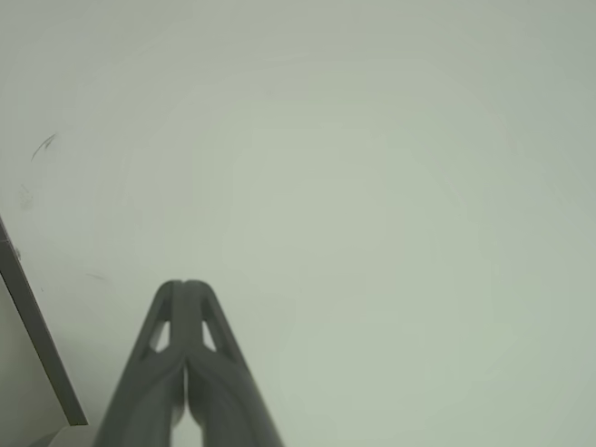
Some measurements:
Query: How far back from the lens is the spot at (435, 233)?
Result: ~0.753 m
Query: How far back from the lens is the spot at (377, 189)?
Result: ~0.733 m
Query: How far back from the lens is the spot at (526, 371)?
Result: ~0.900 m
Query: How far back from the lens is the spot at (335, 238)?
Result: ~0.774 m
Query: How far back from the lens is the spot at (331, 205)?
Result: ~0.748 m
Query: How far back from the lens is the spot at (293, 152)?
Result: ~0.698 m
